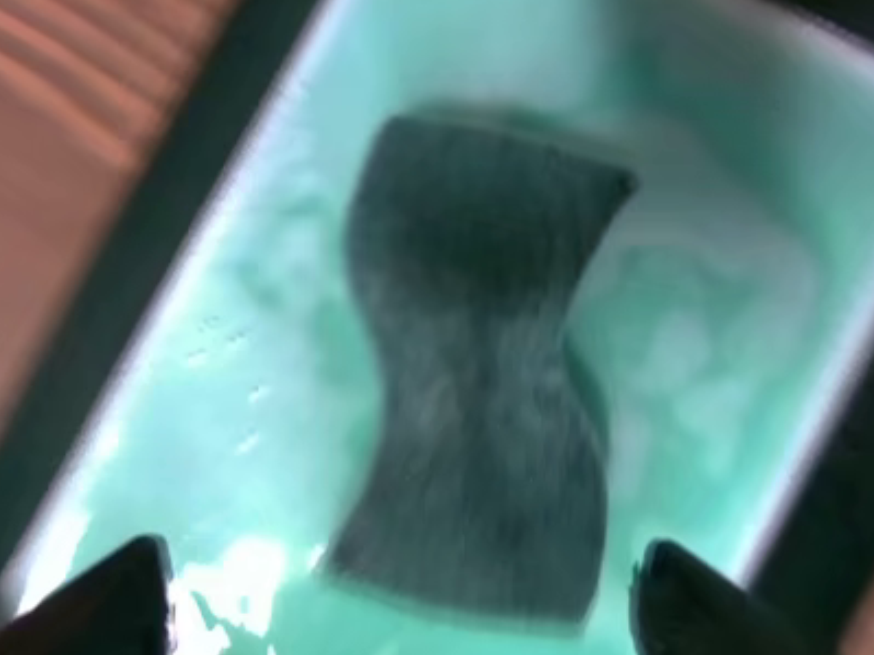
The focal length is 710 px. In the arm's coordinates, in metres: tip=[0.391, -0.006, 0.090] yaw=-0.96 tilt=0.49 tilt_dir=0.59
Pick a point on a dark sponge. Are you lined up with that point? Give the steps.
Dark sponge: at (489, 423)
Spot straight below the gripper: (396, 482)
Gap right in the picture ≈ 0.021 m
Gap up in the picture ≈ 0.013 m
Picture right, in the arm's axes = (cos(yaw), sin(yaw)) = (cos(-0.96), sin(-0.96)) = (0.574, -0.819)
Picture up, in the arm's axes = (-sin(yaw), cos(yaw)) = (0.819, 0.574)
Move = gap right × picture right + gap up × picture up = 0.021 × (0.574, -0.819) + 0.013 × (0.819, 0.574) = (0.023, -0.010) m
Target = tip + move = (0.391, -0.006) + (0.023, -0.010) = (0.414, -0.016) m
Distance to move = √(0.023² + (-0.010)²) = 0.025 m
Lined up (within 0.02 m)? 0.025 ≥ 0.02, so no
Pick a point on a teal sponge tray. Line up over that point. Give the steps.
Teal sponge tray: at (246, 259)
Spot straight below the gripper: (396, 482)
Gap right in the picture ≈ -0.041 m
Gap up in the picture ≈ 0.054 m
Picture right, in the arm's axes = (cos(yaw), sin(yaw)) = (cos(-0.96), sin(-0.96)) = (0.574, -0.819)
Picture up, in the arm's axes = (-sin(yaw), cos(yaw)) = (0.819, 0.574)
Move = gap right × picture right + gap up × picture up = -0.041 × (0.574, -0.819) + 0.054 × (0.819, 0.574) = (0.021, 0.065) m
Target = tip + move = (0.391, -0.006) + (0.021, 0.065) = (0.412, 0.059) m
Distance to move = √(0.021² + 0.065²) = 0.068 m
Lined up before the move (within 0.02 m)? 0.068 ≥ 0.02, so no
